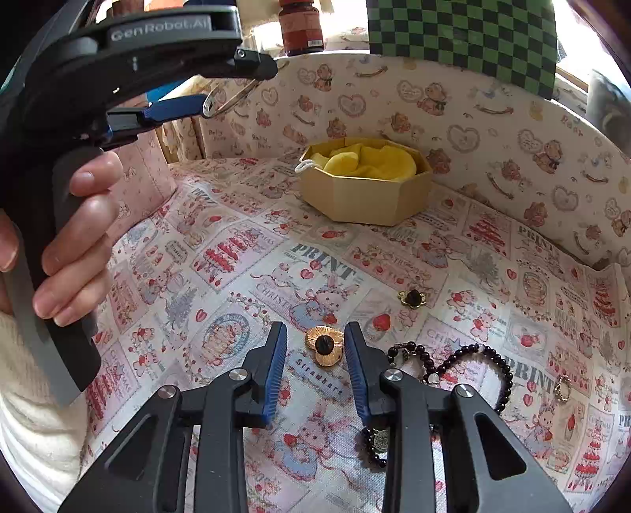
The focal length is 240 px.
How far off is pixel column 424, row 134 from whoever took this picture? 0.217 metres or so.
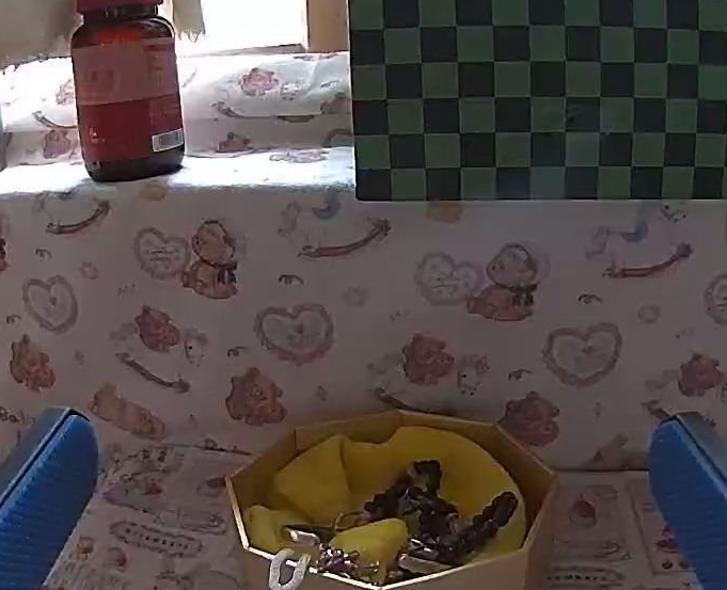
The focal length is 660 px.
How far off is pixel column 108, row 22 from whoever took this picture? 0.292 metres or so.
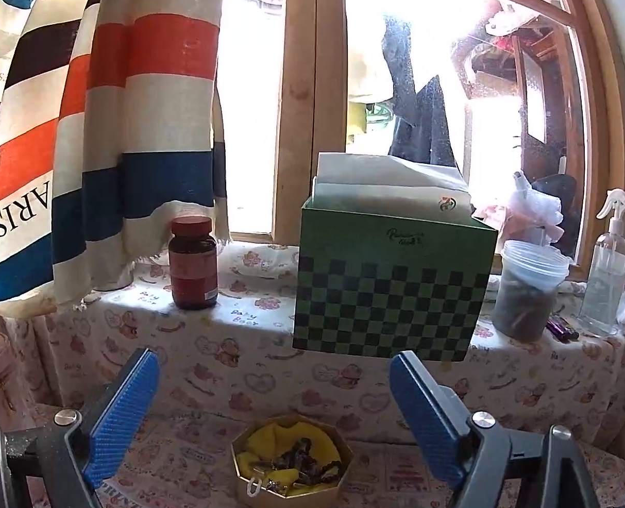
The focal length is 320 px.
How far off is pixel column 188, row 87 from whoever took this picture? 0.258 metres or so.
